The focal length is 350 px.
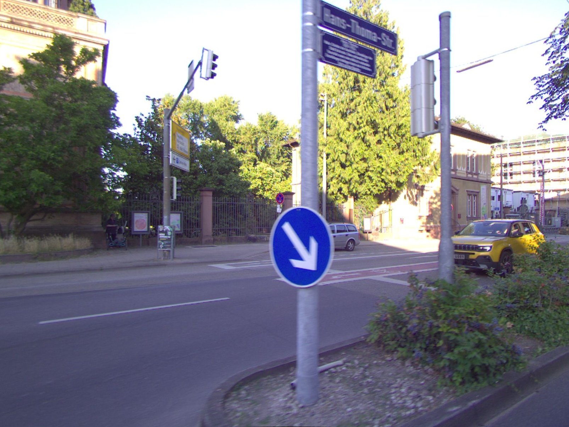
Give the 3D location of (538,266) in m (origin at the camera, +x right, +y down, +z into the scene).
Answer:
(4.43, 0.89, 6.00)

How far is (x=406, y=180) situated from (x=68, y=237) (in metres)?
25.2

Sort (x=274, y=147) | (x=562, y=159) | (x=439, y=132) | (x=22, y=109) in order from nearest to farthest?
1. (x=439, y=132)
2. (x=22, y=109)
3. (x=274, y=147)
4. (x=562, y=159)

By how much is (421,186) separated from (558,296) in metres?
28.0

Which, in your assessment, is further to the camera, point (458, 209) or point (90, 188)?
point (458, 209)

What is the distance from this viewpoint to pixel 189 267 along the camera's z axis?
11.7m

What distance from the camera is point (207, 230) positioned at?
65.9ft

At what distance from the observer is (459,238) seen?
9568 mm

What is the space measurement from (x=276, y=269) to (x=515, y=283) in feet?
22.2

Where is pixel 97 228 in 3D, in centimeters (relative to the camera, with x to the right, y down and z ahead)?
(-891, 67, 1690)

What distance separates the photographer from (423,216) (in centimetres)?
3137

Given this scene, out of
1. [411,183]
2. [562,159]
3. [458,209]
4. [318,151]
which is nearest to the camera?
[318,151]

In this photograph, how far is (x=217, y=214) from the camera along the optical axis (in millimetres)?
23001

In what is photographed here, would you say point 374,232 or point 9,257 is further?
point 374,232

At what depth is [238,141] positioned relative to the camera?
5028 centimetres

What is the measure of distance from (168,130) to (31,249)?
6.24 metres

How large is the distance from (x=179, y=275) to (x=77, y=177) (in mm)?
9561

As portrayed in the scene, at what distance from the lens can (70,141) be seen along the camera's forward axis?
13.8 meters

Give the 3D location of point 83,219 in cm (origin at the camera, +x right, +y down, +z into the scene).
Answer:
(-945, 25, 1668)

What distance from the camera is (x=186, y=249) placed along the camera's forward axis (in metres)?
16.0

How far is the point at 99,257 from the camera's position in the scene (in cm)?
1324

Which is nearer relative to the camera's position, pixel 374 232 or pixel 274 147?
pixel 374 232

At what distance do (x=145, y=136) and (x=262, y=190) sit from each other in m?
15.7
